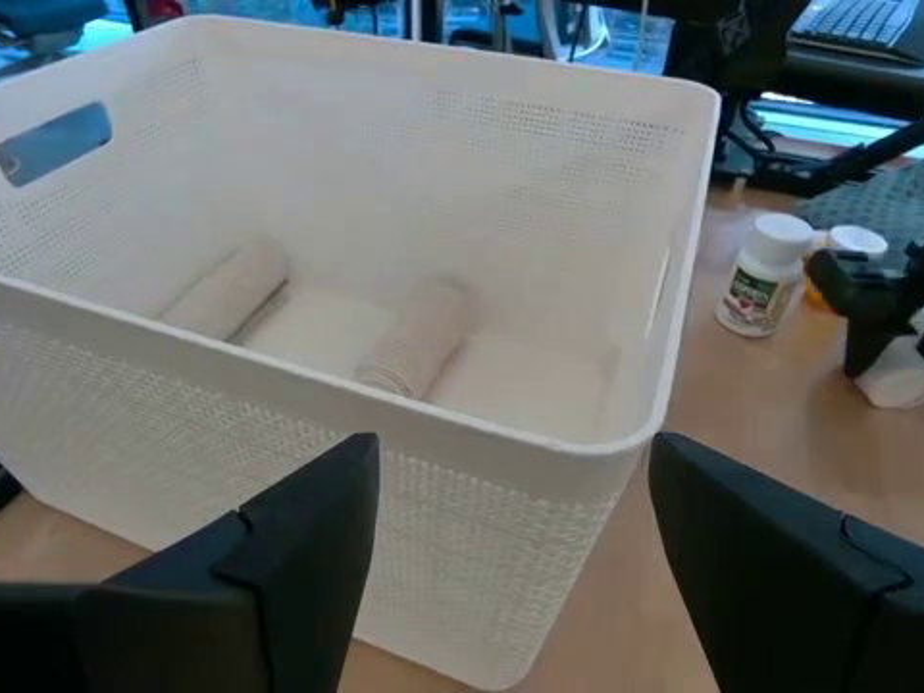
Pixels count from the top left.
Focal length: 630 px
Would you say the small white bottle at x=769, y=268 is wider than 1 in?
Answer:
yes
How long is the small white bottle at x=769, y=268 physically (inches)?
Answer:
4.0 in
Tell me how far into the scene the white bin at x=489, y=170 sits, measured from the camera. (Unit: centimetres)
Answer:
43.1 cm
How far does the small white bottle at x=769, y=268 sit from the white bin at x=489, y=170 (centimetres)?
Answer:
24.1 cm
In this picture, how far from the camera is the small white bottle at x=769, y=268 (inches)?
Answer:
19.3 in
